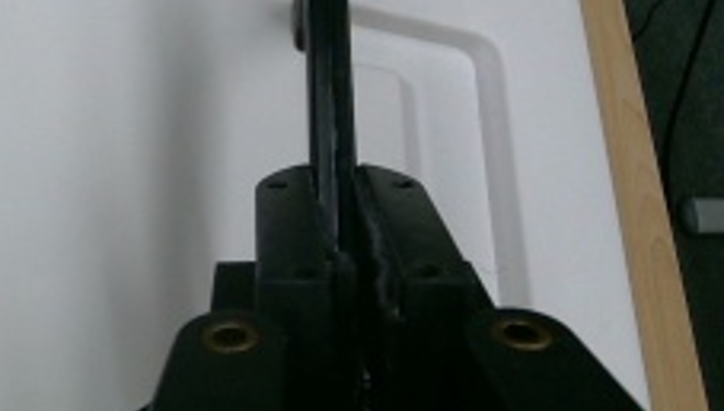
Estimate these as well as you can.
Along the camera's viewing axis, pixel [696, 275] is 55.2 in out.
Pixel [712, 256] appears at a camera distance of 56.4 in.
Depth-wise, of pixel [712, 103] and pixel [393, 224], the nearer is pixel [393, 224].
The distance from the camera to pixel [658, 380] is 17.5 in.
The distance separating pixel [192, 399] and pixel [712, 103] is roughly 64.8 in.
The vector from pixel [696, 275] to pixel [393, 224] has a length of 57.4 in.
